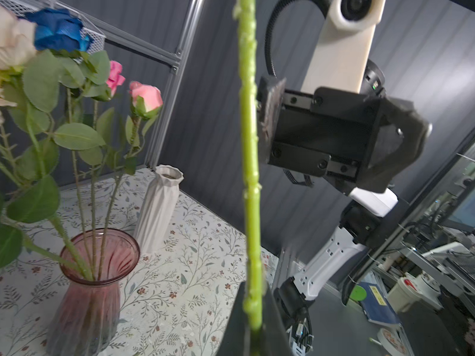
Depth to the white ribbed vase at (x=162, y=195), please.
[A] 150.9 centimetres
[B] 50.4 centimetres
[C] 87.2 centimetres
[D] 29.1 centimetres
B
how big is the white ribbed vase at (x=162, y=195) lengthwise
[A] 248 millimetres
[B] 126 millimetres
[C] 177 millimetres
A
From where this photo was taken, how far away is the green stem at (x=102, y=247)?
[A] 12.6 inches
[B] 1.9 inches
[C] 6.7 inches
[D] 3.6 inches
A
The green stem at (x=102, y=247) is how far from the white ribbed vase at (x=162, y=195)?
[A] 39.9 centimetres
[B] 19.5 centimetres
B
